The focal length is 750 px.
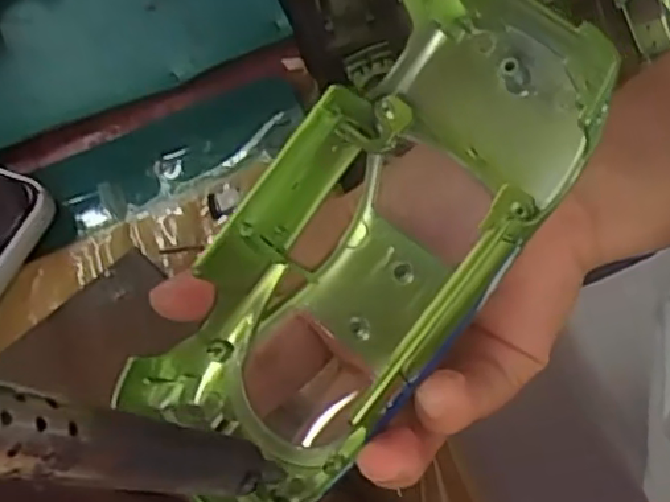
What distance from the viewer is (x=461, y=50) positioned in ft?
0.577

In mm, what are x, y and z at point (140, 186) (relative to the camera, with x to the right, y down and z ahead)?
(-70, -24, 307)

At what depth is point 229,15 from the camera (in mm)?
330

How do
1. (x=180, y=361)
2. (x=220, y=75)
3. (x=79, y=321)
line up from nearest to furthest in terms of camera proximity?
1. (x=180, y=361)
2. (x=79, y=321)
3. (x=220, y=75)

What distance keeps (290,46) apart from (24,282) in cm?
13.2

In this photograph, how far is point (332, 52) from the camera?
0.640 metres

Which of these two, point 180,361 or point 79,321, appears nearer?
point 180,361

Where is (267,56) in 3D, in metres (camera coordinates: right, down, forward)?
(-0.025, -0.078, 0.317)

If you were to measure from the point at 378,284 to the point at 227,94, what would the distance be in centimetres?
14.4

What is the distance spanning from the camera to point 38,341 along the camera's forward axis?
0.271 meters

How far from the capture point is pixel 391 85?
181 mm

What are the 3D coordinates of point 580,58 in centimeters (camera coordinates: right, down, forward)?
(5.1, -4.0, 15.2)

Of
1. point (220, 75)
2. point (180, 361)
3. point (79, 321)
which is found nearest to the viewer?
point (180, 361)

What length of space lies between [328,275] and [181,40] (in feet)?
0.568

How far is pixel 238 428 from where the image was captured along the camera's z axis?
194mm

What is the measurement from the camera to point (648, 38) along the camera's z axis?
2.061 feet

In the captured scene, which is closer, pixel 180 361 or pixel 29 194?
pixel 180 361

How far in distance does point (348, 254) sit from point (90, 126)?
0.164m

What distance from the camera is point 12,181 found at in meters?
0.300

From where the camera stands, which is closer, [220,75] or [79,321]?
[79,321]

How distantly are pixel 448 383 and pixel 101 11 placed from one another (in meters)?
0.255

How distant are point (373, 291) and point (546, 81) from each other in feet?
0.221

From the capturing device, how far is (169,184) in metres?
0.304
